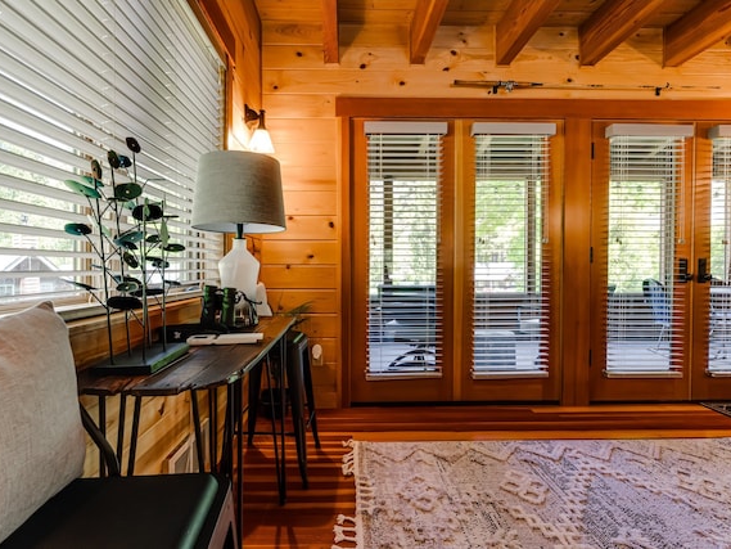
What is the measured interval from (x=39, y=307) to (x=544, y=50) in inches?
130

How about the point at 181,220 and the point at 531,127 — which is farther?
the point at 531,127

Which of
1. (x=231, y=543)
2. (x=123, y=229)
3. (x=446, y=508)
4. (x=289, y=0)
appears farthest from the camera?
(x=289, y=0)

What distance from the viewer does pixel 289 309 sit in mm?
2670

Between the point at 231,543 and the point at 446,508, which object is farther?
the point at 446,508

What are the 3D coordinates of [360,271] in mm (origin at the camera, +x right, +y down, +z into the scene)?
(-42, -18, 2682)

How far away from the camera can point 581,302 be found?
2.75m

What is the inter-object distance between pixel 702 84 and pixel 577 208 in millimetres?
1337

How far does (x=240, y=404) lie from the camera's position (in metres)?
1.09

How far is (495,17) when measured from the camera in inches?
105

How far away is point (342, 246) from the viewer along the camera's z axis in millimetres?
2656

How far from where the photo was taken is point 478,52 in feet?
9.02

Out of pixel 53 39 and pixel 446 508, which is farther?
pixel 446 508

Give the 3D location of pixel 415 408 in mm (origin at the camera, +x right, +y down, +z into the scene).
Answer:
(349, 948, 2689)

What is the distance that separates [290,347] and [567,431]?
71.3 inches

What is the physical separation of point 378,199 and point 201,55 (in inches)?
53.2

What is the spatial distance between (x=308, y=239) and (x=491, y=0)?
2.01 metres

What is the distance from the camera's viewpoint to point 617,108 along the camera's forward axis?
2779 millimetres

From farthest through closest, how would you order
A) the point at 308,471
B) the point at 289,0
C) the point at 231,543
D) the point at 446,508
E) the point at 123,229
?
1. the point at 289,0
2. the point at 308,471
3. the point at 446,508
4. the point at 123,229
5. the point at 231,543

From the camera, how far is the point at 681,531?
1.48 meters

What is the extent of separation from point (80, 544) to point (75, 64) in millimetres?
1128

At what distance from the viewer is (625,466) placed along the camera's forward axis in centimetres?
194

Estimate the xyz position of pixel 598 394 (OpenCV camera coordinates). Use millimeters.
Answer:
(1678, 866, 2792)
